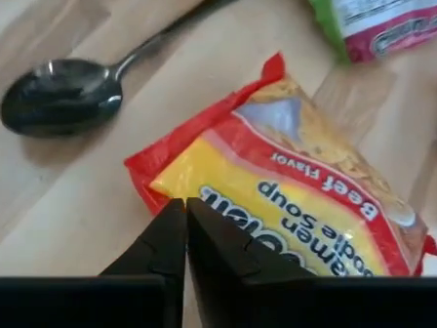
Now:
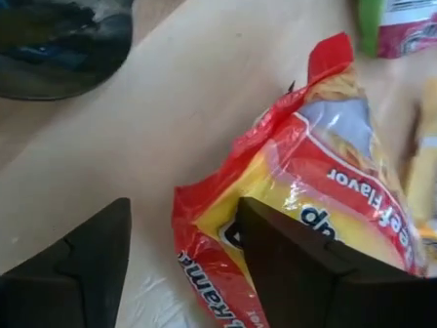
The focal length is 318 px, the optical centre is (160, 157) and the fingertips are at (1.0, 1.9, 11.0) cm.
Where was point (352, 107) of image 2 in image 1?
[282, 105]
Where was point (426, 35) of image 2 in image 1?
[416, 30]
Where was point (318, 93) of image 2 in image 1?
[253, 97]
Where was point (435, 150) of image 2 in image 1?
out of view
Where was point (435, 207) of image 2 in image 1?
out of view
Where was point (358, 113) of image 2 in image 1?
[287, 109]
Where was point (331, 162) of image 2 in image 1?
[271, 147]
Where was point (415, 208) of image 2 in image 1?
out of view
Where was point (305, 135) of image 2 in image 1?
[247, 131]
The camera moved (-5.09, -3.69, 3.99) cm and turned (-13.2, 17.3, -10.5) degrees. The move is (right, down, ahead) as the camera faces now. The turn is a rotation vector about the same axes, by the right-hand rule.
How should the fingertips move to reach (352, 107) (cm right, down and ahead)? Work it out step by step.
In image 1: (282, 105)
Lens distortion: small
Corrected for the turn = (282, 105) rotated by (13.2, -17.3, 10.5) degrees = (198, 47)
Disparity in x = 198 − 352 = -154 px
Pixels from centre = 198 − 160 = 38 px
Depth = (focal length × move right − pixels from centre × move ahead) / disparity = (318 × (-5.09) − 38 × 3.99) / (-154) = (-1618.62 − 151.62) / (-154) = -1770.24 / (-154) = 11.5 cm
Right of the camera ≈ 7.1 cm
Down from the camera ≈ -1.8 cm
Offset = (right, down, depth) − fingertips = (7.1, -1.8, 11.5) − (1.0, 1.9, 11.0) = (6.1, -3.7, 0.5) cm
Would closing now pinch that exact spot? no
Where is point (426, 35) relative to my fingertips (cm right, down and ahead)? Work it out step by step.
In image 1: (416, 30)
Lens distortion: small
Corrected for the turn = (416, 30) rotated by (13.2, -17.3, 10.5) degrees = (324, 8)
Disparity in x = 324 − 426 = -102 px
Pixels from centre = 324 − 160 = 164 px
Depth = (focal length × move right − pixels from centre × move ahead) / disparity = (318 × (-5.09) − 164 × 3.99) / (-102) = (-1618.62 − 654.36) / (-102) = -2272.98 / (-102) = 22.3 cm
Right of the camera ≈ 19.0 cm
Down from the camera ≈ -8.7 cm
Offset = (right, down, depth) − fingertips = (19.0, -8.7, 22.3) − (1.0, 1.9, 11.0) = (18.0, -10.6, 11.3) cm
Would closing now pinch that exact spot? no
